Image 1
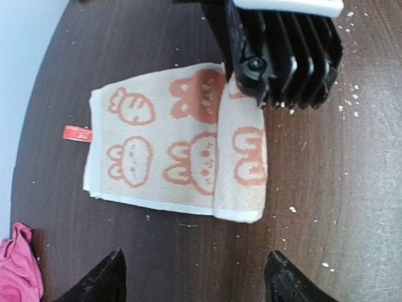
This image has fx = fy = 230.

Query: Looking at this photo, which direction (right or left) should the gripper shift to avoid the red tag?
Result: right
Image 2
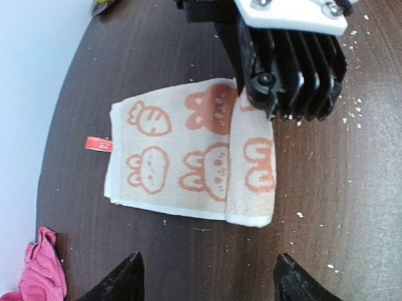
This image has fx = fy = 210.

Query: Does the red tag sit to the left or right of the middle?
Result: left
